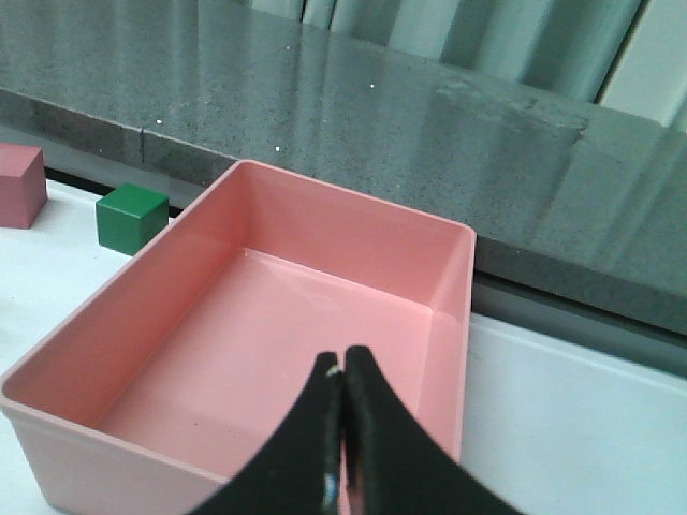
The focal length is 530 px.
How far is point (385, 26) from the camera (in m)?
1.072
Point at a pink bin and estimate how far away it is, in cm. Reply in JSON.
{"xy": [156, 391], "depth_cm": 39.4}
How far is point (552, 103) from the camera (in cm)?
96.3
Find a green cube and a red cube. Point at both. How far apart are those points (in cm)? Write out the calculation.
Green cube: at (132, 214), depth ~ 49.8 cm
Red cube: at (23, 172), depth ~ 49.7 cm
Gap in the image plane ~ 10.8 cm
Depth gap = 49.8 - 49.7 = 0.1 cm
Straight-line distance = sqrt(gap in the image plane**2 + depth gap**2) = sqrt(10.8**2 + 0.1**2) = 10.8 cm
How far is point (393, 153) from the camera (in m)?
0.628
